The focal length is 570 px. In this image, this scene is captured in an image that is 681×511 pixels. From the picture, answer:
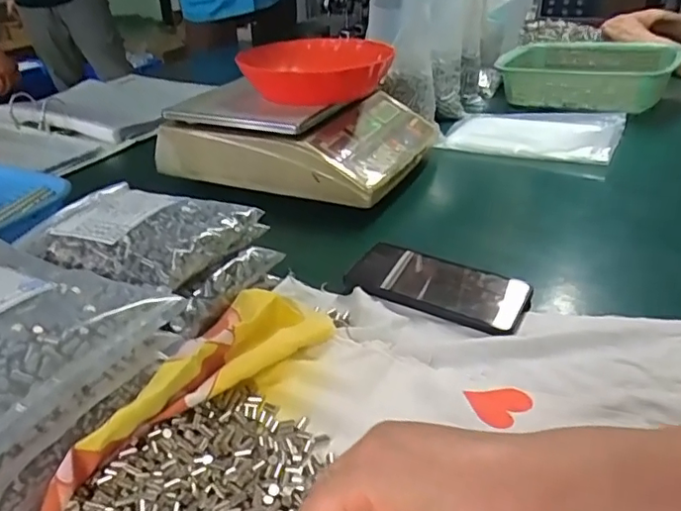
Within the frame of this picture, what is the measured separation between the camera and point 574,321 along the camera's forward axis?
48.8 centimetres

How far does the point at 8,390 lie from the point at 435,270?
36.3cm

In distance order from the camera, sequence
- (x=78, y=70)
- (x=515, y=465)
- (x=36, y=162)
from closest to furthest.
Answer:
(x=515, y=465), (x=36, y=162), (x=78, y=70)

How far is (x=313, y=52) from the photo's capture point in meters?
0.847

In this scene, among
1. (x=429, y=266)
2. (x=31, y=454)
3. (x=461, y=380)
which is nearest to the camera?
(x=31, y=454)

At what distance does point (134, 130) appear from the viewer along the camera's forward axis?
0.972m

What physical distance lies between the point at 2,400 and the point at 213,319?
0.178 metres

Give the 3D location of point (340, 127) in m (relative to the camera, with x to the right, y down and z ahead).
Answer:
(0.001, -0.170, 0.761)

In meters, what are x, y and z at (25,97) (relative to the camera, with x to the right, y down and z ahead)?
(-0.550, -0.276, 0.999)

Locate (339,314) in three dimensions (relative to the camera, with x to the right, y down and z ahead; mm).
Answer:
(-1, 53, 519)

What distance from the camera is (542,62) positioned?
3.834ft

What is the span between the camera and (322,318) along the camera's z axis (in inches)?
19.17

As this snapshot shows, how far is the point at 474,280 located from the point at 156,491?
323 millimetres

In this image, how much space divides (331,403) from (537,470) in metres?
0.202

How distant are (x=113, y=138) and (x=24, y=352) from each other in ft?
2.306

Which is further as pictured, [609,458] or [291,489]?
[291,489]

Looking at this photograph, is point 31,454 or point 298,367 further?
point 298,367

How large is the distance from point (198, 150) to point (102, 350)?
0.433 meters

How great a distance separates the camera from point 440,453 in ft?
0.816

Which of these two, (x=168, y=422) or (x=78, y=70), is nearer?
(x=168, y=422)

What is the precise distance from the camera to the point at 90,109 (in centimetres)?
104.8

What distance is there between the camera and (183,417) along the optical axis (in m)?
0.398

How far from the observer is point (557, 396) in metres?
0.411
